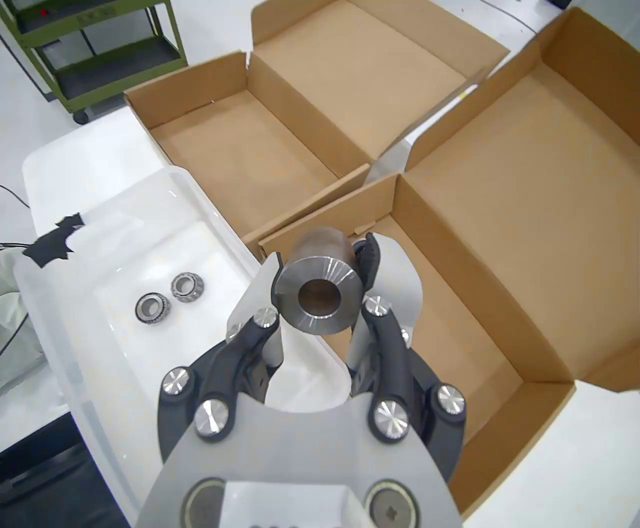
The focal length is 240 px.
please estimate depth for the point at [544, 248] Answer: about 24.0cm
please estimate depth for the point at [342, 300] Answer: about 10.3cm
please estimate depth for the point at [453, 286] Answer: about 31.5cm
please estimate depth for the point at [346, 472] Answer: about 4.8cm
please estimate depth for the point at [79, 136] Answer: about 38.5cm
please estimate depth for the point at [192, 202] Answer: about 30.7cm
